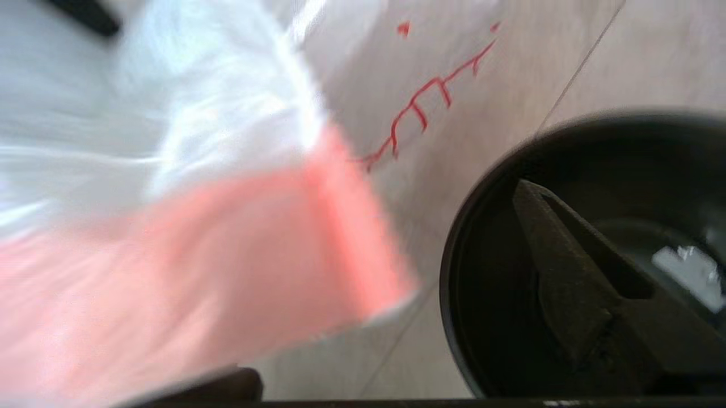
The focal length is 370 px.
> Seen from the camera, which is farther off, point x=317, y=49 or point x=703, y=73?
point x=317, y=49
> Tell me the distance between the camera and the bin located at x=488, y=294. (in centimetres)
36.3 cm
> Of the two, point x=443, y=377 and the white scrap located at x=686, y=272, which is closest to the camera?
the white scrap located at x=686, y=272
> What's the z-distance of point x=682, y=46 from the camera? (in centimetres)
43.8 cm
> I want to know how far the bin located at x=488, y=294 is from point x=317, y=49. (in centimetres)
47.4 cm
